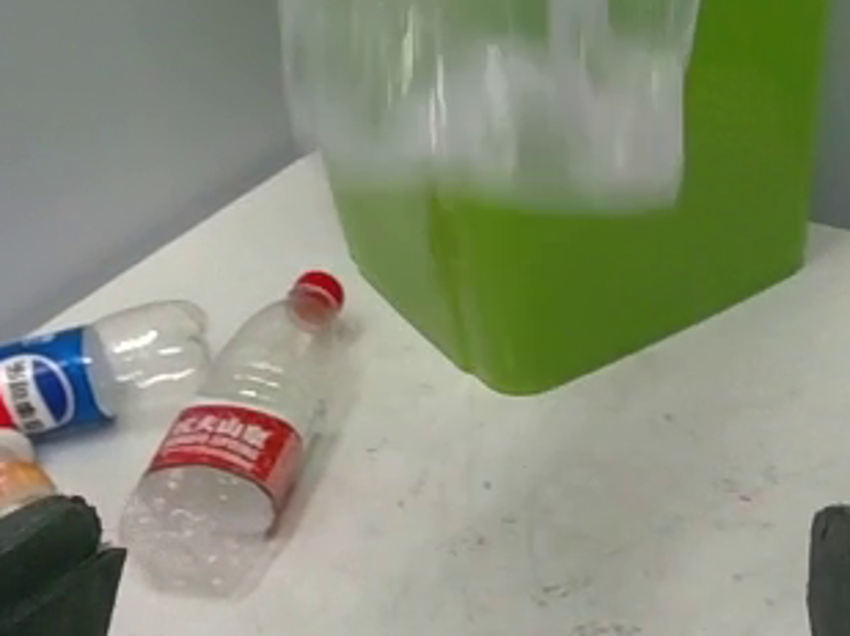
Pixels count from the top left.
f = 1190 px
Give the horizontal direction the bottle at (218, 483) has to move in to be centred in the image.
right
Is the bottle too wide for the robot's fingers, which open to 3 cm?
yes
From the camera's view, does the lime-green bin at (535, 290) sit to the right or to the left of the bottle?
right
The bottle remains still. In the picture, must the lime-green bin at (535, 290) travel down or up to get to it?
down
